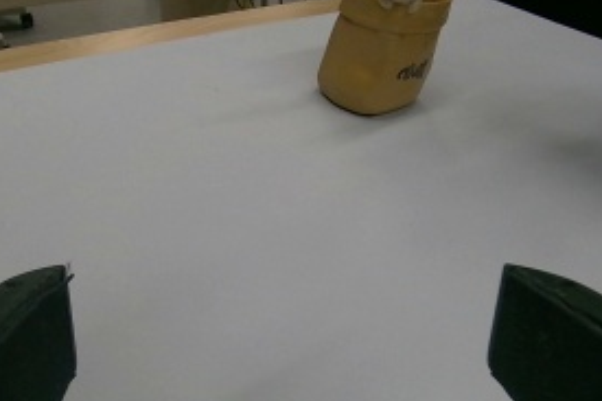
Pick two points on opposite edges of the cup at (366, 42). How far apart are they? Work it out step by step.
Actual size ≈ 7.5 cm
Edge pixels: (331, 30), (430, 64)
Size in pixels = √((430 − 331)² + (64 − 30)²) = 105 px
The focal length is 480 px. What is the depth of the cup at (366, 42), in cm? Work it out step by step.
Depth = focal length × actual size / size in pixels = 480 × 7.5 / 105 = 34.3 cm
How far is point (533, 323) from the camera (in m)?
0.083
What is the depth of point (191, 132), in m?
0.318
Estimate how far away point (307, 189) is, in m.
0.282
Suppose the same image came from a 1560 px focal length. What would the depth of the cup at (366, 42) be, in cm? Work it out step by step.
Depth = focal length × actual size / size in pixels = 1560 × 7.5 / 105 = 111.4 cm
